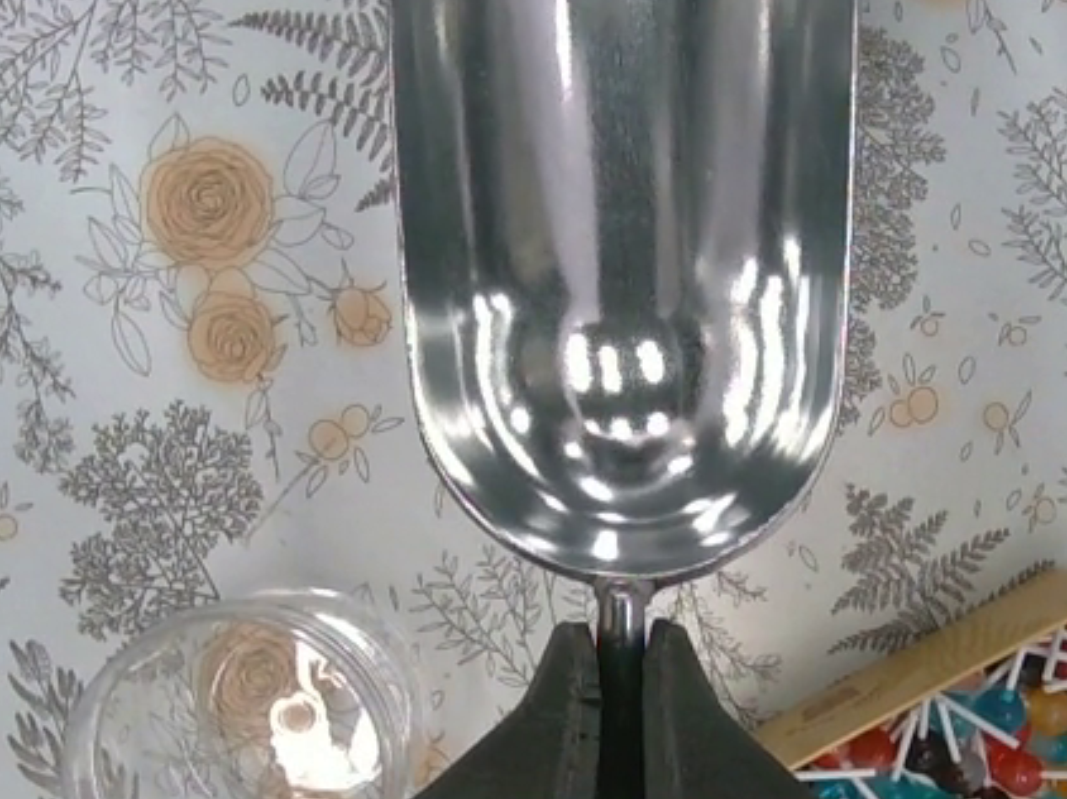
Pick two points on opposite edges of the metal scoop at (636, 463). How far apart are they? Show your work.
Real size ≈ 5.2 cm
Opposite edges: (436, 463), (817, 463)
Size in the image = 817 - 436 = 381 px
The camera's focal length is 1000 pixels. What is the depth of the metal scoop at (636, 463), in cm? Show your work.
Depth = focal length × real size / size in the image = 1000 × 5.2 / 381 = 13.6 cm
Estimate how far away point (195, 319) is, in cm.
30.1
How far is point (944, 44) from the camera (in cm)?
31.0
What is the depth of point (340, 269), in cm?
30.3
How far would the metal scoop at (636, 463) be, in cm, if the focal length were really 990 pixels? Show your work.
Depth = focal length × real size / size in the image = 990 × 5.2 / 381 = 13.5 cm
